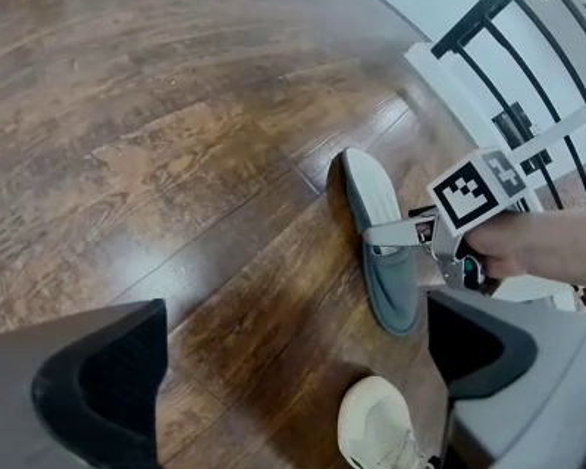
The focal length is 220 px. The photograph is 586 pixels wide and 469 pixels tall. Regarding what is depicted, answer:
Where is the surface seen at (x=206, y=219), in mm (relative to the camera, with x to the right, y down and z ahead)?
(-109, -16, 270)

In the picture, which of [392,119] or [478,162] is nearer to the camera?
[478,162]

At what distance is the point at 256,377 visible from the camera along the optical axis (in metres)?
0.250

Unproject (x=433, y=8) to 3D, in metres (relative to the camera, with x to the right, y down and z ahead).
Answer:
(1.455, -2.193, 1.269)

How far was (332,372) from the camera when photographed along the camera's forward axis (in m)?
0.291

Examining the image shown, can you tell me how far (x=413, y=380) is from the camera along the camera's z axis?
13.70 inches

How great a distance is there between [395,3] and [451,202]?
9.000ft

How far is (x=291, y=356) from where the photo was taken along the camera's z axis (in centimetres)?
27.4

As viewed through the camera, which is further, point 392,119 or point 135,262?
point 392,119

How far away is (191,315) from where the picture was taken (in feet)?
0.780

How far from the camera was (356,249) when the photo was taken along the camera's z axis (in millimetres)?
360

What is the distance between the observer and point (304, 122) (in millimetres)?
385

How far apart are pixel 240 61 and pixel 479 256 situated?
532 millimetres

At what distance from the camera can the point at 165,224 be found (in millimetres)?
246

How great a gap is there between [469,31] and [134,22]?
1.319 metres

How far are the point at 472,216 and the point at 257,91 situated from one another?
0.394 metres

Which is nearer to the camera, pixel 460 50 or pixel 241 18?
pixel 241 18

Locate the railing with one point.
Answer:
[535,81]
